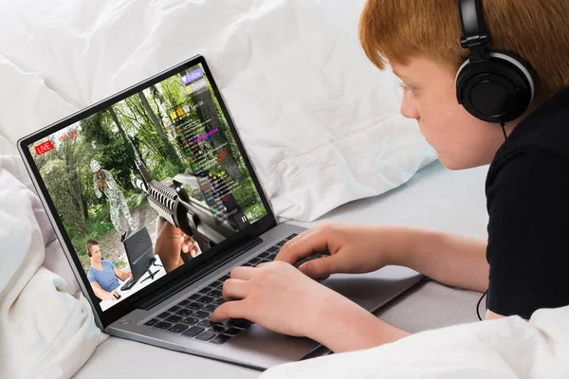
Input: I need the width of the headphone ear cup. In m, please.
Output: 0.07 metres
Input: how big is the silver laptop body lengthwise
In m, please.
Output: 0.39 metres
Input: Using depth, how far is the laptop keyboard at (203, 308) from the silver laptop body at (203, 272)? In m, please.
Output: 0.10 metres
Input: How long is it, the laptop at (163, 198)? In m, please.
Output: 0.40 metres
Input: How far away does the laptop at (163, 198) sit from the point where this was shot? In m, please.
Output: 1.47 metres
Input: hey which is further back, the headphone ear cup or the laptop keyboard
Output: the laptop keyboard
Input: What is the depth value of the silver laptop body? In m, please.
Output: 1.47 metres
